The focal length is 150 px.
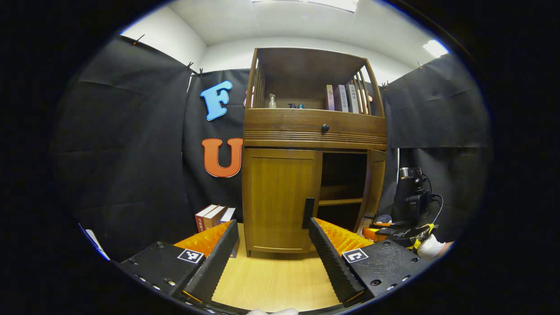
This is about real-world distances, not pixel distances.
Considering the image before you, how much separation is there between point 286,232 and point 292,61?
0.894 metres

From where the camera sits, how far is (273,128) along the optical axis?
0.477 m

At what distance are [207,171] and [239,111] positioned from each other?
51.7cm

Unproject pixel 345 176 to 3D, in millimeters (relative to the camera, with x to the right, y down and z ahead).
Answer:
(387, 128, 792)

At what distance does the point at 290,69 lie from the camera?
2.164 ft

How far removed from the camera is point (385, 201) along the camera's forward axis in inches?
35.66

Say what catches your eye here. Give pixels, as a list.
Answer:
- light wooden tabletop (279, 278)

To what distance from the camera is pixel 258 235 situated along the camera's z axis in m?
0.499

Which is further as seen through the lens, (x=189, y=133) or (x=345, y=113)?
(x=189, y=133)

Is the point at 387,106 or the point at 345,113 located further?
the point at 387,106

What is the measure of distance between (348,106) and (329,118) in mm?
324

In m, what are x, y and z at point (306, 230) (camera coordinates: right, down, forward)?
(0.103, 0.323, 0.490)

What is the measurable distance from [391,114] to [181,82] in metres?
1.726

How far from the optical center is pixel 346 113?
0.469 m

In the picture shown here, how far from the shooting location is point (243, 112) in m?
0.925

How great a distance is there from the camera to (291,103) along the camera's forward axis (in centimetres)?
77.9

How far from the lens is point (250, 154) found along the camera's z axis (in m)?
0.477

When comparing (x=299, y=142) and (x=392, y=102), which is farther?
(x=392, y=102)
